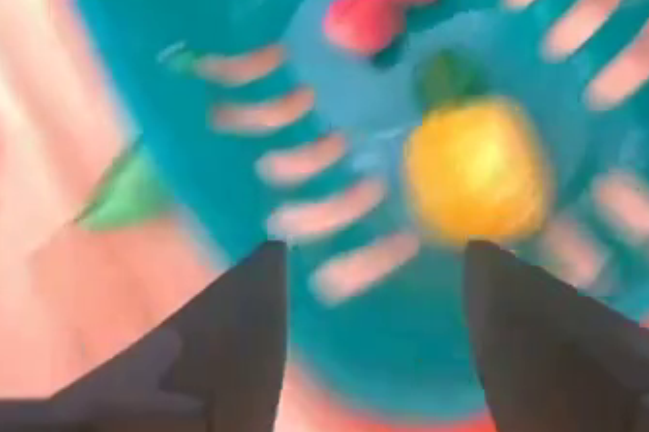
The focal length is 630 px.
[request] Tell me the sideways distance I'd have to cover to line up with the yellow chunk located at (475, 169).
[reply] I'd say 0.040 m to the right.
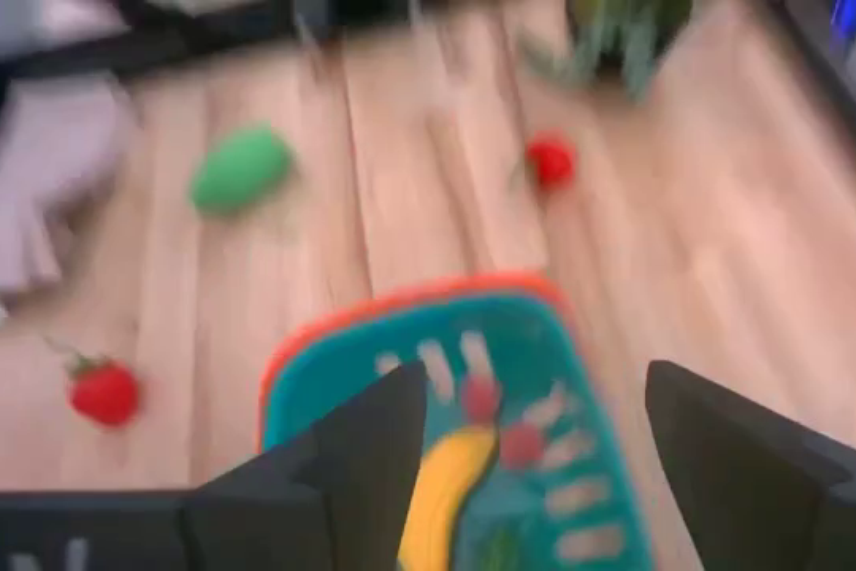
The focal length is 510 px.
[request] Tell me the sideways distance I'd have to cover to line up with the yellow banana located at (446, 486).
[reply] I'd say 0.040 m to the left.
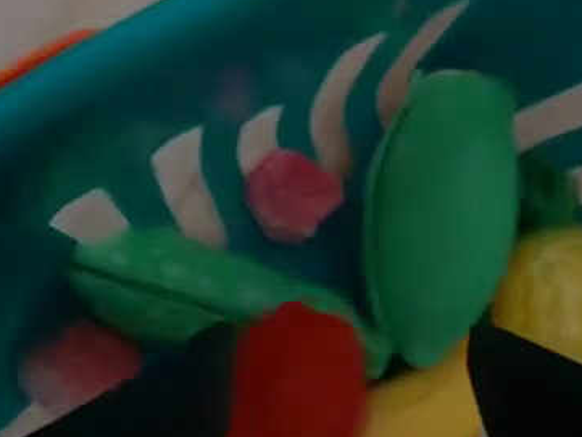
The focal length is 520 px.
[request] Tell me the sideways distance I'd have to cover to line up with the banana located at (407, 426).
[reply] I'd say 0.020 m to the right.
